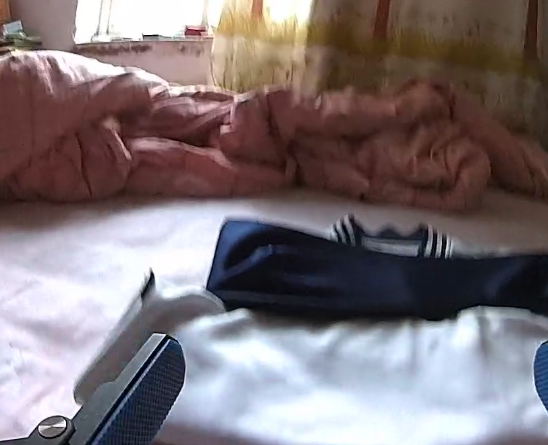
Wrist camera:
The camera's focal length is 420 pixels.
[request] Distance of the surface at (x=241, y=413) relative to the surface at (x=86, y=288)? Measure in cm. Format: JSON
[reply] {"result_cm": 28}
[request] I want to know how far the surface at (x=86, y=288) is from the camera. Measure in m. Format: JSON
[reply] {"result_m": 0.45}
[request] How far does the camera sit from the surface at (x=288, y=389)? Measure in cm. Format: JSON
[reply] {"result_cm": 30}
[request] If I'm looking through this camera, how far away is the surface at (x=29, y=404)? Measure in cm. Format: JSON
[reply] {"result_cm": 27}
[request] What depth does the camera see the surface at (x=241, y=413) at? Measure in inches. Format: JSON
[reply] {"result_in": 10}
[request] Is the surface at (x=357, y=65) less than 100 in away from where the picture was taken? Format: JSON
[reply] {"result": true}
